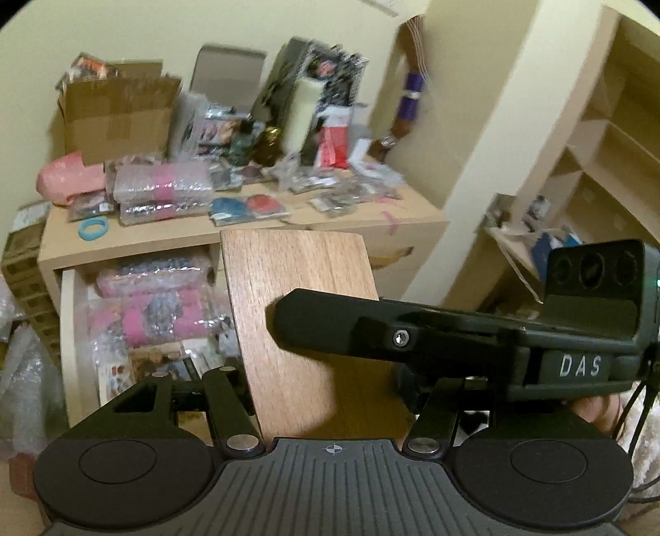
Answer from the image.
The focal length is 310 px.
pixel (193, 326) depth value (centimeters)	37.1
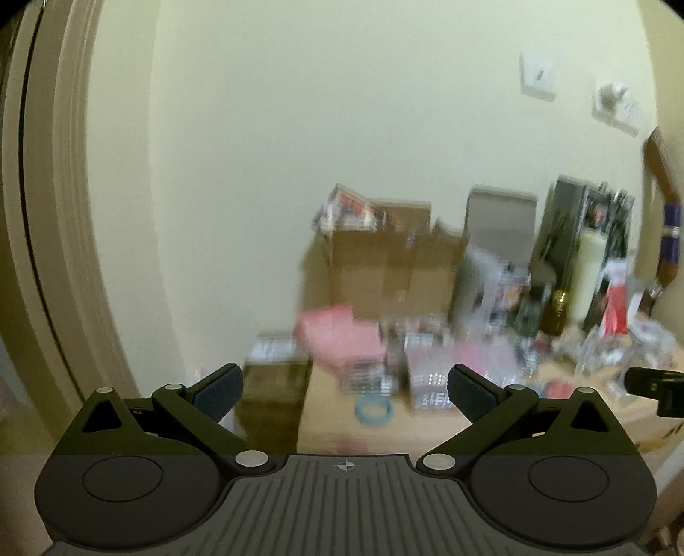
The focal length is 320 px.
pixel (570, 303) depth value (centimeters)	46.6
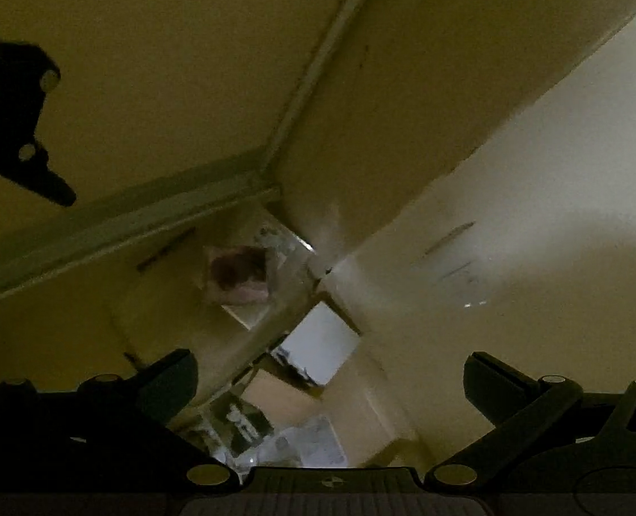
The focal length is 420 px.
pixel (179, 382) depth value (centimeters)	11.0
